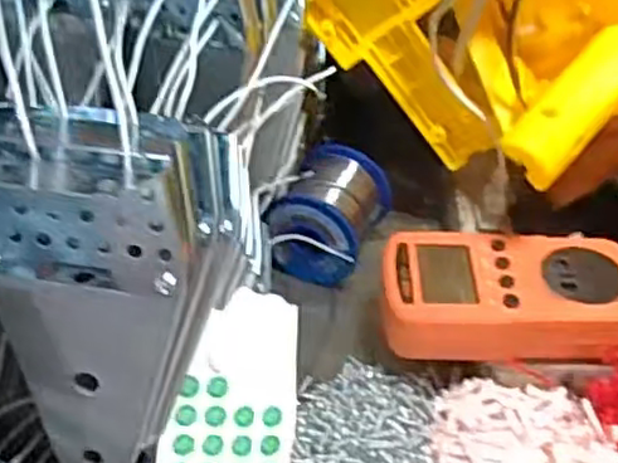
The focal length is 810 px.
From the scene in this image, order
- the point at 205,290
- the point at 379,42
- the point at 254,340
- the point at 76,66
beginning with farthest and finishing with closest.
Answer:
the point at 379,42 → the point at 76,66 → the point at 254,340 → the point at 205,290

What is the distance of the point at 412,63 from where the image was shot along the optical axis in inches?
18.73

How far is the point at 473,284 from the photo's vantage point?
41.4cm

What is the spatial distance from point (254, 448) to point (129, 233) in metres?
0.15

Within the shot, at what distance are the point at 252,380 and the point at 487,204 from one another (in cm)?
20.6

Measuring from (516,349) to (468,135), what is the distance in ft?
0.48

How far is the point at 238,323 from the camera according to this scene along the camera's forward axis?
36.0 cm

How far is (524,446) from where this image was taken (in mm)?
390

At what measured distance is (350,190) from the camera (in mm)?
500

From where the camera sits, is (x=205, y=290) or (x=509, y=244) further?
(x=509, y=244)

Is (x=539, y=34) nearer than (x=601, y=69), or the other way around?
(x=601, y=69)

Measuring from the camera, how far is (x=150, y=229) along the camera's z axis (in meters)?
0.25

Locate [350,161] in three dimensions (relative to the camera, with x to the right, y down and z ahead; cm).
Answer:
(2.6, -4.4, 51.3)

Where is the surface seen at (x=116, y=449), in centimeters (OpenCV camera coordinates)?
(-7.2, 8.2, 30.1)

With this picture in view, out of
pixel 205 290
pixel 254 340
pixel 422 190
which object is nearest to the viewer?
pixel 205 290

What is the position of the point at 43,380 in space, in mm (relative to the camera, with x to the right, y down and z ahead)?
(-95, 54, 288)

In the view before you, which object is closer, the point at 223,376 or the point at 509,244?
the point at 223,376

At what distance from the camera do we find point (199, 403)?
353 millimetres

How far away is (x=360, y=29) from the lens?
0.47 m

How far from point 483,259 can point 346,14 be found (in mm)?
158

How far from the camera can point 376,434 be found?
0.40 metres

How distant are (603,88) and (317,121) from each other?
0.670 ft

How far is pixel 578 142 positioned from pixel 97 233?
9.87 inches
